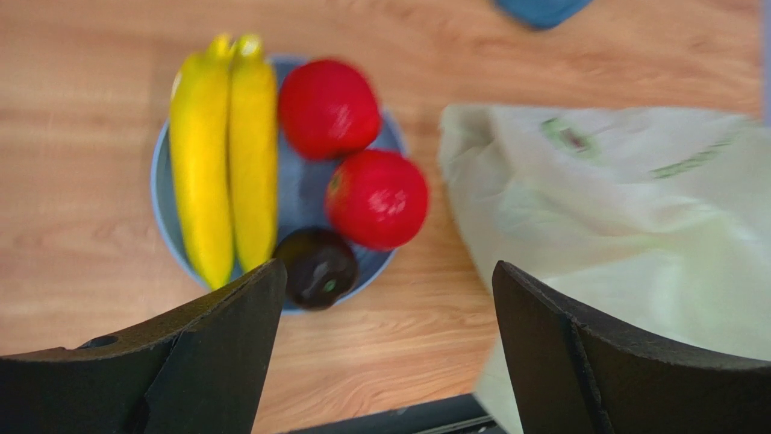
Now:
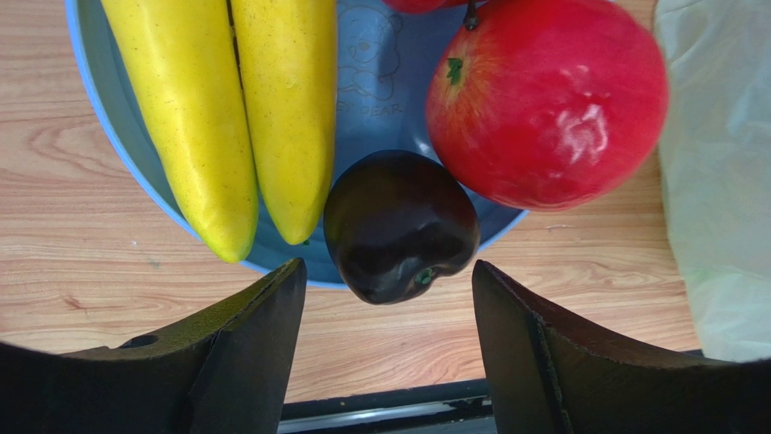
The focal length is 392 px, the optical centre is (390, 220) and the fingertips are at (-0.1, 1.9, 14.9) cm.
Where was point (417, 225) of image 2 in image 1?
[324, 256]
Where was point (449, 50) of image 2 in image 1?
[332, 175]
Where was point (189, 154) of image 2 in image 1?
[203, 223]
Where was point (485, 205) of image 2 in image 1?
[359, 250]
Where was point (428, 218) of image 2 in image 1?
[329, 253]
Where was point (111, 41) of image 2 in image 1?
[165, 176]
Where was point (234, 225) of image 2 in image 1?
[221, 264]
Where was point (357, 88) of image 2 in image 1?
[288, 199]
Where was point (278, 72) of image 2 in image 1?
[250, 185]
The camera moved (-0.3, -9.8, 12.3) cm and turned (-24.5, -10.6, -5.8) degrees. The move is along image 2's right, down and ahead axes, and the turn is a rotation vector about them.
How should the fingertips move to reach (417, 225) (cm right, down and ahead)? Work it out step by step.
Same point in image 1: (324, 256)
Lens distortion: small
With the camera's turn undone = (324, 256) rotated by (24.5, 10.6, 5.8) degrees = (402, 80)
Shift in y = 80 - 225 = -145 px
Pixels from centre = 80 - 220 = -140 px
Depth = (focal length * move down - pixels from centre * move ahead) / shift = (392 * (-9.8) - (-140) * 12.3) / (-145) = (-3841.6 - (-1722)) / (-145) = -2119.6 / (-145) = 14.6 cm
Right of the camera = (x - centre x) * depth / focal length = (417 - 390) * 14.6 / 392 = 1.0 cm
Down from the camera = (y - centre y) * depth / focal length = (225 - 220) * 14.6 / 392 = 0.2 cm
From the fingertips = (right, down, depth) - fingertips = (1.0, 0.2, 14.6) - (-0.1, 1.9, 14.9) = (1.1, -1.7, -0.3) cm
If I closed now, would that point be between the fingertips? maybe
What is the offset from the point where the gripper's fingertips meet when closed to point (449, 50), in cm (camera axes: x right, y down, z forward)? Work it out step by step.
Same point in image 1: (332, 175)
Lens distortion: small
With the camera's turn undone = (332, 175) rotated by (24.5, 10.6, 5.8) degrees = (418, -18)
Shift in y = -18 - 50 = -68 px
Pixels from centre = -18 - 220 = -238 px
Depth = (focal length * move down - pixels from centre * move ahead) / shift = (392 * (-9.8) - (-238) * 12.3) / (-68) = (-3841.6 - (-2927.4)) / (-68) = -914.2 / (-68) = 13.4 cm
Right of the camera = (x - centre x) * depth / focal length = (449 - 390) * 13.4 / 392 = 2.0 cm
Down from the camera = (y - centre y) * depth / focal length = (50 - 220) * 13.4 / 392 = -5.8 cm
From the fingertips = (right, down, depth) - fingertips = (2.0, -5.8, 13.4) - (-0.1, 1.9, 14.9) = (2.1, -7.7, -1.5) cm
If I closed now, would that point be between the fingertips? no
